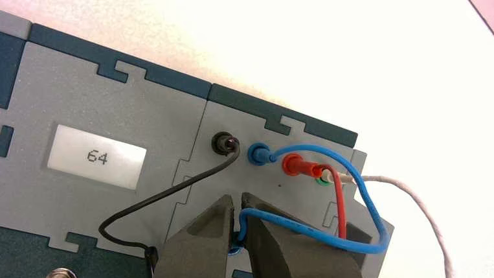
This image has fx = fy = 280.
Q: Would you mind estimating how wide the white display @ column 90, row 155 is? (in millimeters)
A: 24 mm.
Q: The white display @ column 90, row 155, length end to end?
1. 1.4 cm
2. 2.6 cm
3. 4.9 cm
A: 3.
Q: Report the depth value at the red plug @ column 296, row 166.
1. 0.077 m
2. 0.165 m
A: 2.
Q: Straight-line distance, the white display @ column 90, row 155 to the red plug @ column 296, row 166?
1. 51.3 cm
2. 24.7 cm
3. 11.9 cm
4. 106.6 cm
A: 3.
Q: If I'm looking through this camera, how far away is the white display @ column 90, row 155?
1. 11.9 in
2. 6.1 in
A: 2.
